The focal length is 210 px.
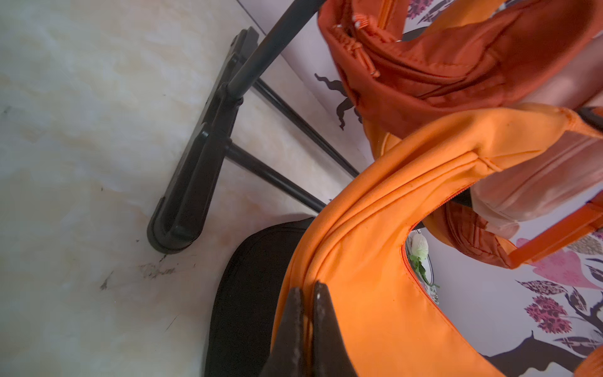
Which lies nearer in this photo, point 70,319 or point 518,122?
point 518,122

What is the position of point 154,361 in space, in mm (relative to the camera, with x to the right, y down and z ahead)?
(-114, 129, 160)

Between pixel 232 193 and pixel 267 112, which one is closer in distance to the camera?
pixel 232 193

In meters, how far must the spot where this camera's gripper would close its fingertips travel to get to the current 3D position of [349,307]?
0.045

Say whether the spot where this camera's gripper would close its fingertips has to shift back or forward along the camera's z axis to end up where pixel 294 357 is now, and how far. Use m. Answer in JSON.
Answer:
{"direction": "back", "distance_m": 0.036}

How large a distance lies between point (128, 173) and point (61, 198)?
46 mm

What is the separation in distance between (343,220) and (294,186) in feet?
0.749

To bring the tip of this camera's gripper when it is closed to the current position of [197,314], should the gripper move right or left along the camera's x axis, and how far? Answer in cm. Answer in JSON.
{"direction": "left", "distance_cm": 9.8}

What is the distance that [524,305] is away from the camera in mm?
639

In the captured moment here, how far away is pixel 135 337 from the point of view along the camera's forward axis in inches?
6.21

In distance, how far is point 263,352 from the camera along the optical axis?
0.684 ft

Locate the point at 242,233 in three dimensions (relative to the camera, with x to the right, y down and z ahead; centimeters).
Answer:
(-7.4, 5.9, 25.7)

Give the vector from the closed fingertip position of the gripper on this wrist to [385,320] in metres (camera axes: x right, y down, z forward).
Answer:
(0.057, 0.041, 0.052)

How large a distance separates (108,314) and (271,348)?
0.543 feet

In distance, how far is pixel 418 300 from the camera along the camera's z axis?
0.567 ft

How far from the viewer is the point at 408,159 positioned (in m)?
0.106

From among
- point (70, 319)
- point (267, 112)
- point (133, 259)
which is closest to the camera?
point (70, 319)

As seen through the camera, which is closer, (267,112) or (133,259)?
(133,259)

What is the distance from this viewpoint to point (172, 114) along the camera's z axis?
249 millimetres

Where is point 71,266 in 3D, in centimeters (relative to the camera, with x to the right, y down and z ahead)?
(-16.3, 5.6, 14.8)

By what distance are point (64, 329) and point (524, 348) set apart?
0.980 meters

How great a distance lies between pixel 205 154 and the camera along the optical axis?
0.224 m

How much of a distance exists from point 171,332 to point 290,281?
155mm

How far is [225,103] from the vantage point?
0.280 metres

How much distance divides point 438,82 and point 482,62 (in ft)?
0.106

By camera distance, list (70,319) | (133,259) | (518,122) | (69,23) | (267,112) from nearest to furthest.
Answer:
(518,122)
(70,319)
(133,259)
(69,23)
(267,112)

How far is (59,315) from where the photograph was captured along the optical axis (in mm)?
137
